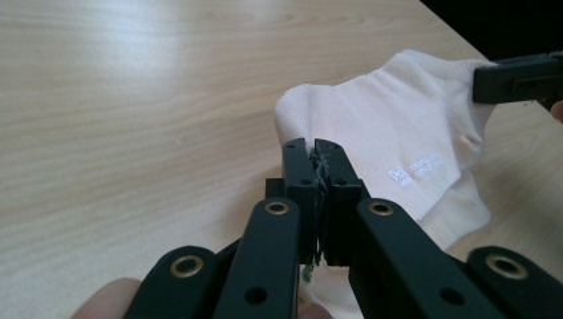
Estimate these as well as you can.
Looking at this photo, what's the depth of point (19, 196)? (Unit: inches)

about 4.9 inches

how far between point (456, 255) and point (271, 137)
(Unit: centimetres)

about 14.6 centimetres

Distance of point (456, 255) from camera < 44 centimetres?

yes

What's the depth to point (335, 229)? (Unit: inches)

about 3.2 inches

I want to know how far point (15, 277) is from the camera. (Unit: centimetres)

about 10.8 centimetres

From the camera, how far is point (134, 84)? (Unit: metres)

about 0.180 metres

